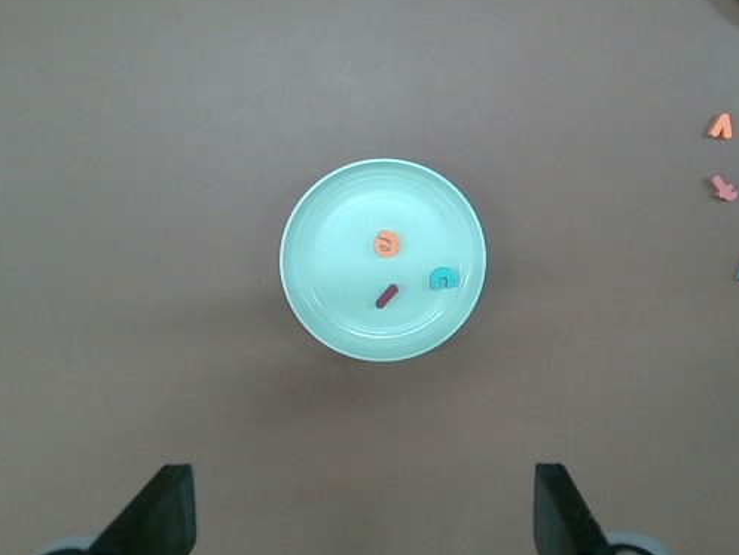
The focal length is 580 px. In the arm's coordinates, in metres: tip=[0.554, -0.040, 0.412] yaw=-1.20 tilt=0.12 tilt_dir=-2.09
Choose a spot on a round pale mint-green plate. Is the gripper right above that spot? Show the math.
Round pale mint-green plate: at (333, 274)
Spot straight below the gripper: (359, 244)
Offset right in the image ≈ -0.026 m
Offset up in the image ≈ -0.028 m
Image right, in the arm's axes = (cos(yaw), sin(yaw)) = (cos(-1.20), sin(-1.20)) = (0.362, -0.932)
Image up, in the arm's axes = (-sin(yaw), cos(yaw)) = (0.932, 0.362)
Move = offset right × image right + offset up × image up = -0.026 × (0.362, -0.932) + (-0.028) × (0.932, 0.362) = (-0.036, 0.014) m
Target = tip + move = (0.554, -0.040) + (-0.036, 0.014) = (0.518, -0.026) m
Length of the move = √((-0.036)² + 0.014²) = 0.039 m
Lined up (within 0.02 m)? 0.039 ≥ 0.02, so no
